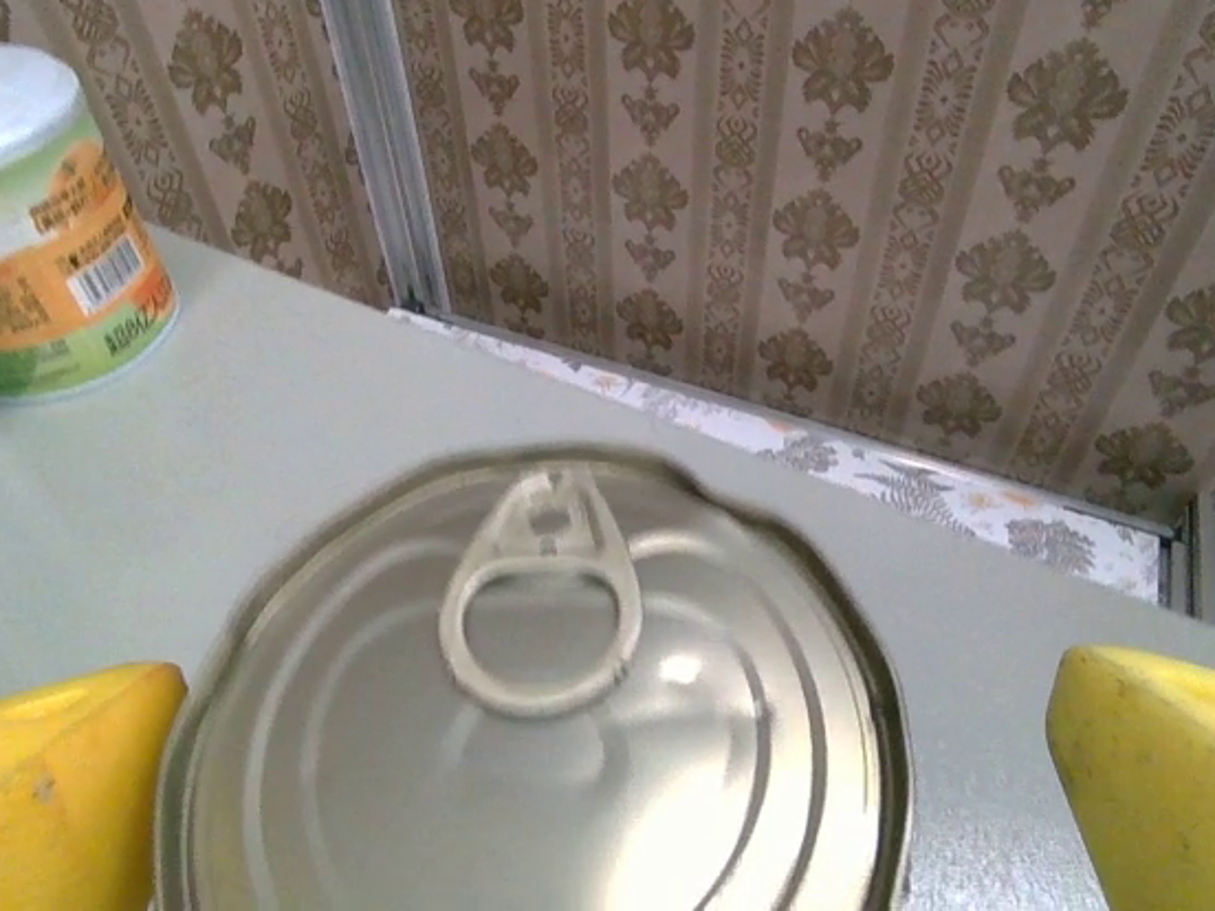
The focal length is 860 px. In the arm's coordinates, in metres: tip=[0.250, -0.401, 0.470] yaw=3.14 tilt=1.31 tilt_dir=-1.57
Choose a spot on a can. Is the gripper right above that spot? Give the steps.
Can: pixel (553, 692)
Spot straight below the gripper: (620, 697)
Offset right in the picture: about -0.006 m
Offset up in the picture: about -0.004 m
Picture right, in the arm's axes = (cos(yaw), sin(yaw)) = (cos(3.14), sin(3.14)) = (-1.000, 0.002)
Picture up, in the arm's axes = (-sin(yaw), cos(yaw)) = (-0.002, -1.000)
Move = offset right * picture right + offset up * picture up = -0.006 * (-1.000, 0.002) + (-0.004) * (-0.002, -1.000) = (0.006, 0.004) m
Goal = tip + move = (0.250, -0.401) + (0.006, 0.004) = (0.256, -0.397) m
Length of the move = sqrt(0.006^2 + 0.004^2) = 0.007 m
Lined up (within 0.02 m)? 0.007 < 0.02, so yes
